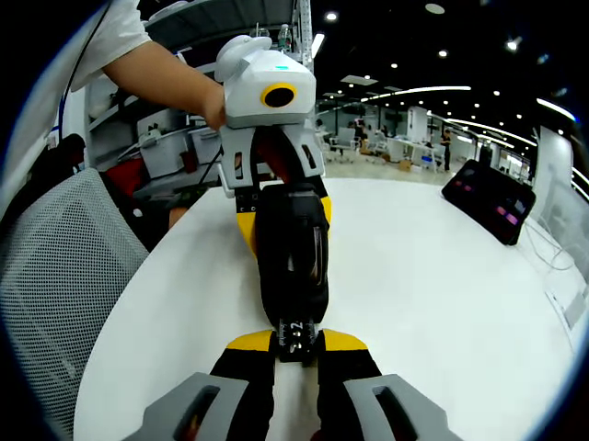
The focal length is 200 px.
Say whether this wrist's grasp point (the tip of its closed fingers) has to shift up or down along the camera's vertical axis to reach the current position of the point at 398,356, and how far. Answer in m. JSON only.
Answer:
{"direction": "down", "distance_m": 0.022}

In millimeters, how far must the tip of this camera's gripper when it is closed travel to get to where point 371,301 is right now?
61

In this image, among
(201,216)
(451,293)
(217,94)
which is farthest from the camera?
(201,216)

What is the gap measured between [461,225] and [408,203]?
11.6 cm

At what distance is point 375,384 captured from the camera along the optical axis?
0.046 m

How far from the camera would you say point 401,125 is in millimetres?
4385

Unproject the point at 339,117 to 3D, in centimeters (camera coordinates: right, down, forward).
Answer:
(118.2, -327.8, 468.0)

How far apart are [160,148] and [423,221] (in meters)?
1.276

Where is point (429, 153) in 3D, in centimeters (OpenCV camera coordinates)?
(277.5, -167.7, 314.8)

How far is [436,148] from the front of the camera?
3.219 m

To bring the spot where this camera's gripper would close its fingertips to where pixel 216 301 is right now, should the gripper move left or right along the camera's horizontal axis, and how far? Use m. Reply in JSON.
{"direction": "left", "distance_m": 0.074}

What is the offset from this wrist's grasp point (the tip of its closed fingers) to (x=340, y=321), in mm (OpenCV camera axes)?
(28, 3, 7)

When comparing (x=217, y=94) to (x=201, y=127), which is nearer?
(x=217, y=94)

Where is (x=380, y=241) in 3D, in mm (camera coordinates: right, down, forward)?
(100, 9, 219)

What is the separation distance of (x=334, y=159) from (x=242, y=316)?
3.950 meters

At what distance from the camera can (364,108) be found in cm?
452.8

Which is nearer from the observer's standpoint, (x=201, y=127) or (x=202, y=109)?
(x=202, y=109)

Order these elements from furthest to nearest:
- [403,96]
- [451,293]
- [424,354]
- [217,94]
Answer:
[403,96]
[217,94]
[451,293]
[424,354]

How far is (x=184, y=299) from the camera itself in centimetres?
15.3

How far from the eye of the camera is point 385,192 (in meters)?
0.374

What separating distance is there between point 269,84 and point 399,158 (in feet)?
13.847

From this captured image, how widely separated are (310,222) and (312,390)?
10.3cm

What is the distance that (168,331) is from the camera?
11.9 cm

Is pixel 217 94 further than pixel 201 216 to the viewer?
No

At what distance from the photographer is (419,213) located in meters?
0.289

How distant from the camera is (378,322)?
0.418ft

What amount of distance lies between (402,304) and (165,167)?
51.49 inches
